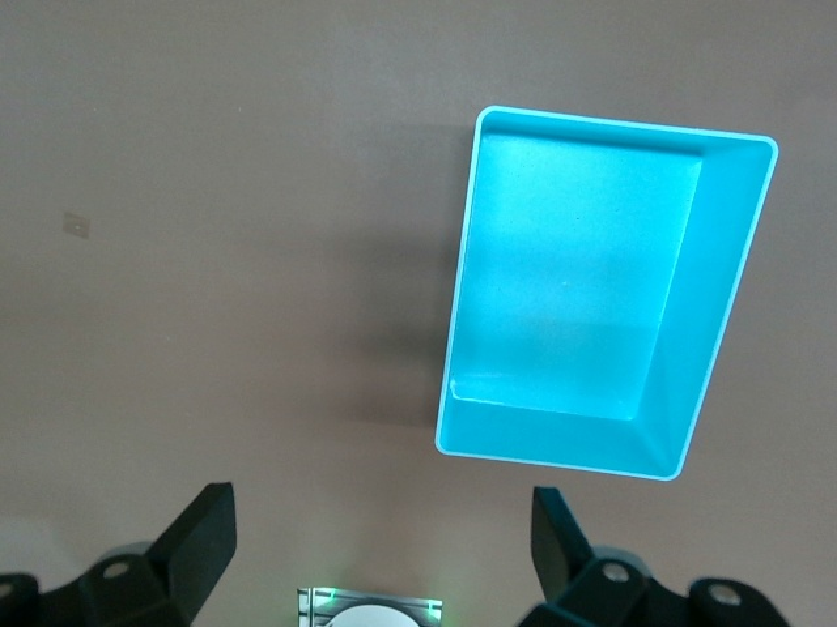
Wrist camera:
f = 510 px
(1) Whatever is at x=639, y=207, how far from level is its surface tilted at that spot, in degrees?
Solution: 1
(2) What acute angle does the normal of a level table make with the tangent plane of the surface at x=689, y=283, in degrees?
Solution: 4
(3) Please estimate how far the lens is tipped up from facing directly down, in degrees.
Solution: 18
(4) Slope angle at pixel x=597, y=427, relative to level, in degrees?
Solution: 85
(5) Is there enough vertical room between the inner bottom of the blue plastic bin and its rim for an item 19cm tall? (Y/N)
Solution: N
